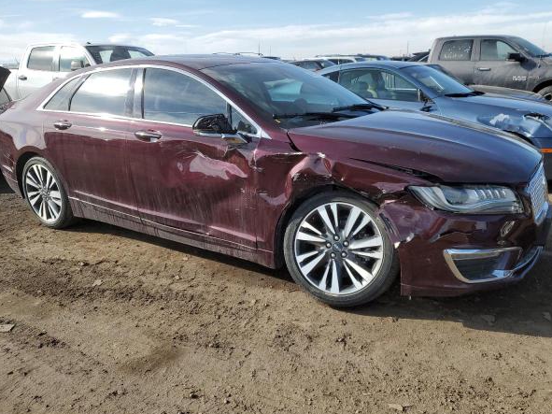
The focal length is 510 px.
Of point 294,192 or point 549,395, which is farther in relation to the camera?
point 294,192

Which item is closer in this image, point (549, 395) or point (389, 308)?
point (549, 395)

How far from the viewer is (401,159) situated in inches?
117

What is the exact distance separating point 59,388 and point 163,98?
7.30 ft

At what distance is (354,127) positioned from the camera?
11.1 feet

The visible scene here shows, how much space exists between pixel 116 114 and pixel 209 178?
117cm

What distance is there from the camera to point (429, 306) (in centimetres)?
329

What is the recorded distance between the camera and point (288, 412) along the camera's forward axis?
235cm

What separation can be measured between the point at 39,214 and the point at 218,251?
2.36 m

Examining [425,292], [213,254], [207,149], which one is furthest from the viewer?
[213,254]

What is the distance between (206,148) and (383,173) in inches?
50.6

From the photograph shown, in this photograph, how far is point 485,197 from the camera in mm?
2867

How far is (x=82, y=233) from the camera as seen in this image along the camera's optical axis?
4.93 metres

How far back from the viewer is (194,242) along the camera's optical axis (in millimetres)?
3844

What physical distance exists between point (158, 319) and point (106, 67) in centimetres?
235

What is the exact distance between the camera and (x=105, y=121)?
420 cm

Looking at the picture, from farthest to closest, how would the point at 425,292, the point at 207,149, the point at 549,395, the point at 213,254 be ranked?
the point at 213,254 → the point at 207,149 → the point at 425,292 → the point at 549,395

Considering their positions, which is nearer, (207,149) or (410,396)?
(410,396)

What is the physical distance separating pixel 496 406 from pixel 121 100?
135 inches

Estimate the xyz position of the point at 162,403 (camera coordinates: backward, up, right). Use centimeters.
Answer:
(-245, -94, -54)

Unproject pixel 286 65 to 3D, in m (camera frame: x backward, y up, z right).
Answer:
(-4.47, 1.24, 0.09)

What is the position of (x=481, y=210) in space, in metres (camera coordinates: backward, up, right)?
(-2.84, -0.02, 1.15)

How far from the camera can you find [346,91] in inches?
179
